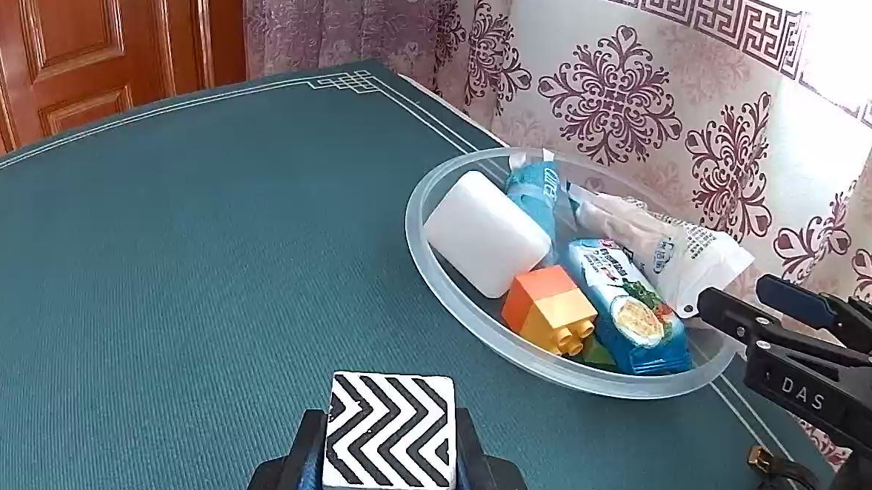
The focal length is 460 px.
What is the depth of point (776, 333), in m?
0.146
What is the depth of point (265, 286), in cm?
26.0
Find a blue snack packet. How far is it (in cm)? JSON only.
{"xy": [533, 185], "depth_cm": 28.0}
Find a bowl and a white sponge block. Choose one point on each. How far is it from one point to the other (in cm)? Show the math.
Bowl: at (722, 349), depth ~ 20.2 cm
White sponge block: at (476, 229), depth ~ 23.5 cm
Difference in the image plane ~ 15.2 cm
Depth difference = 23.5 - 20.2 = 3.3 cm
Total distance = sqrt(difference in the image plane**2 + depth difference**2) = sqrt(15.2**2 + 3.3**2) = 15.6 cm
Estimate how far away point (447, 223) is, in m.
0.242
